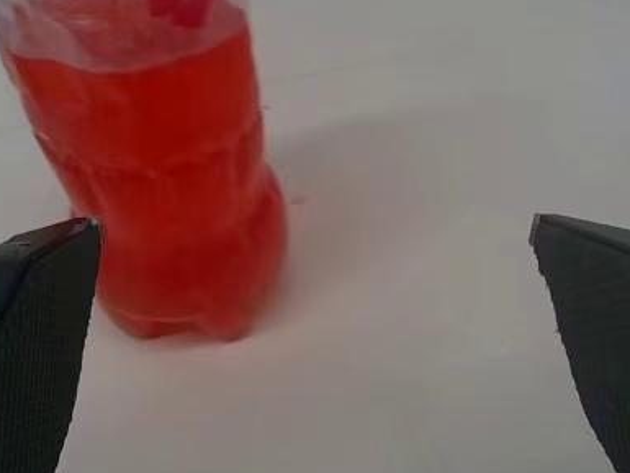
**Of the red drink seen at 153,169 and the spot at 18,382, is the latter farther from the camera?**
No

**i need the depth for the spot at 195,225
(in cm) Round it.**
The camera sees the spot at 195,225 at a depth of 16 cm.

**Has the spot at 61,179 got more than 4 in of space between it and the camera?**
Yes

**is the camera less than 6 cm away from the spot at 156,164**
No

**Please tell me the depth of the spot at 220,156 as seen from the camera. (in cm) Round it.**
From where the picture was taken, the spot at 220,156 is about 15 cm away.

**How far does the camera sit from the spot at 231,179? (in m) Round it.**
The range from the camera to the spot at 231,179 is 0.16 m.

